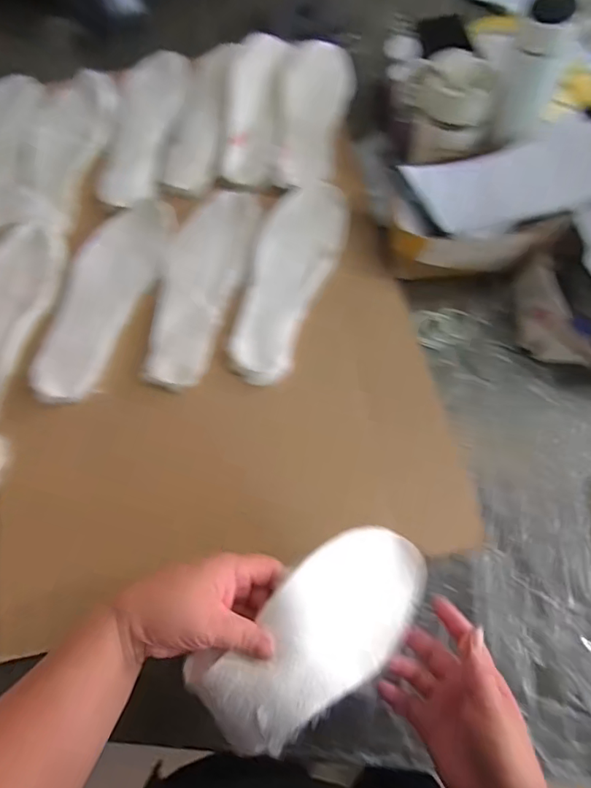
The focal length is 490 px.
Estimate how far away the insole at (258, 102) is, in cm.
70.9
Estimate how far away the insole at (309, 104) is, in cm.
71.0
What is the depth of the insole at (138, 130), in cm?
70.7
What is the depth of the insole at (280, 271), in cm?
62.4
